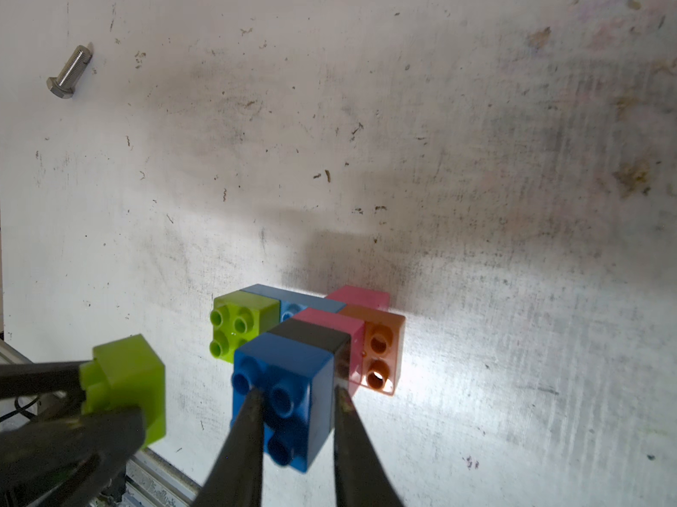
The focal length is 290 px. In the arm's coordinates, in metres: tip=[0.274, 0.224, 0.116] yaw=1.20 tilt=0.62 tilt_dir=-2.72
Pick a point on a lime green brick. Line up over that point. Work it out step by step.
Lime green brick: pixel (245, 312)
Going straight down, the gripper lands at: (301, 408)
Error right in the picture ~ -0.060 m
Error up in the picture ~ 0.011 m
Picture right, in the arm's axes = (cos(yaw), sin(yaw)) = (cos(1.20), sin(1.20)) = (0.362, 0.932)
Picture up, in the arm's axes = (-sin(yaw), cos(yaw)) = (-0.932, 0.362)
Move = error right * picture right + error up * picture up = -0.060 * (0.362, 0.932) + 0.011 * (-0.932, 0.362) = (-0.032, -0.052) m
Goal = tip + move = (0.274, 0.224) + (-0.032, -0.052) = (0.242, 0.172) m
Length of the move = sqrt((-0.032)**2 + (-0.052)**2) = 0.061 m
Lined up to begin with (within 0.02 m)? 0.061 >= 0.02, so no
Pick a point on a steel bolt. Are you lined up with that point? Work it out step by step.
Steel bolt: pixel (62, 86)
Going straight down, the gripper lands at: (301, 408)
Error right in the picture ~ -0.370 m
Error up in the picture ~ 0.211 m
Picture right, in the arm's axes = (cos(yaw), sin(yaw)) = (cos(1.20), sin(1.20)) = (0.362, 0.932)
Picture up, in the arm's axes = (-sin(yaw), cos(yaw)) = (-0.932, 0.362)
Move = error right * picture right + error up * picture up = -0.370 * (0.362, 0.932) + 0.211 * (-0.932, 0.362) = (-0.331, -0.268) m
Goal = tip + move = (0.274, 0.224) + (-0.331, -0.268) = (-0.057, -0.044) m
Length of the move = sqrt((-0.331)**2 + (-0.268)**2) = 0.426 m
Lined up (within 0.02 m)? 0.426 >= 0.02, so no
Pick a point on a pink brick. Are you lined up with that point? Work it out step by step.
Pink brick: pixel (328, 320)
Going straight down, the gripper lands at: (301, 408)
Error right in the picture ~ -0.009 m, after correcting for the viewing angle (in raw pixels, the point is right of the landing spot)
Error up in the picture ~ 0.015 m
Picture right, in the arm's axes = (cos(yaw), sin(yaw)) = (cos(1.20), sin(1.20)) = (0.362, 0.932)
Picture up, in the arm's axes = (-sin(yaw), cos(yaw)) = (-0.932, 0.362)
Move = error right * picture right + error up * picture up = -0.009 * (0.362, 0.932) + 0.015 * (-0.932, 0.362) = (-0.017, -0.003) m
Goal = tip + move = (0.274, 0.224) + (-0.017, -0.003) = (0.257, 0.221) m
Length of the move = sqrt((-0.017)**2 + (-0.003)**2) = 0.017 m
Lined up (within 0.02 m)? 0.017 < 0.02, so yes
